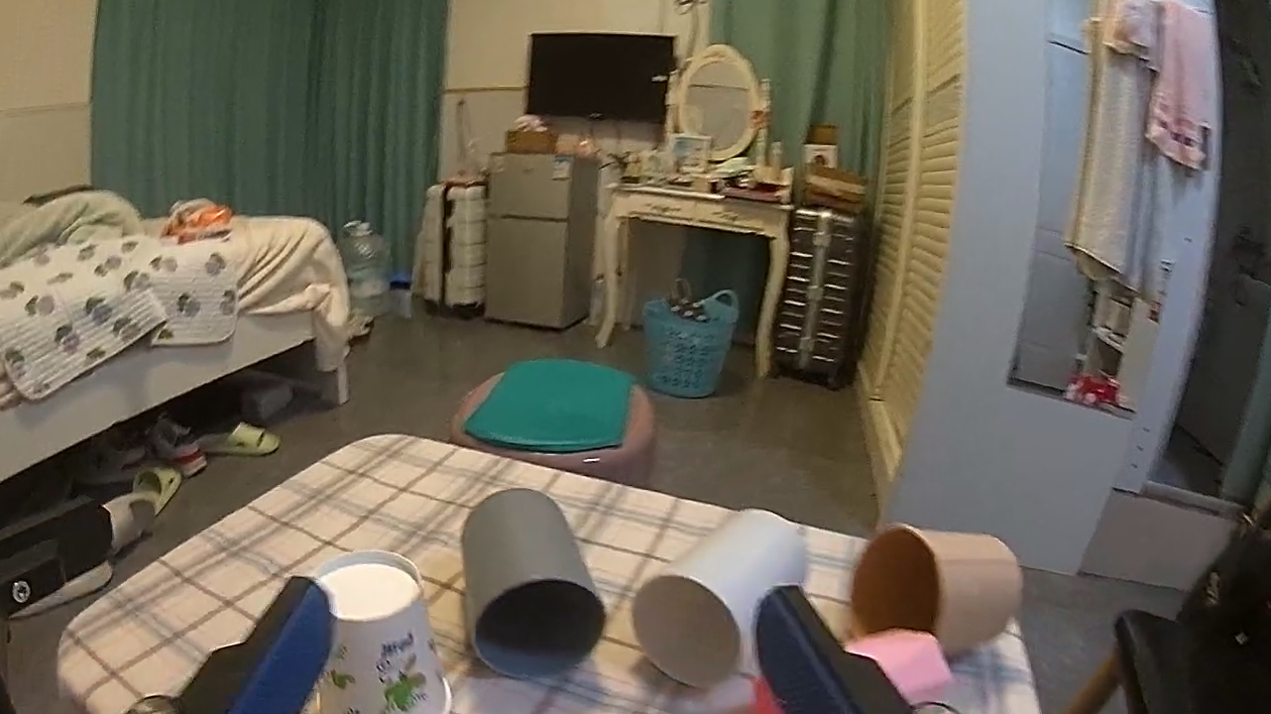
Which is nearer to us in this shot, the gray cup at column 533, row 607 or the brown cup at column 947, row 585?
The brown cup is in front.

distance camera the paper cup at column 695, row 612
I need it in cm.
Roughly 30.4 cm.

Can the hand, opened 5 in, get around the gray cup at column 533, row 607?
Yes.

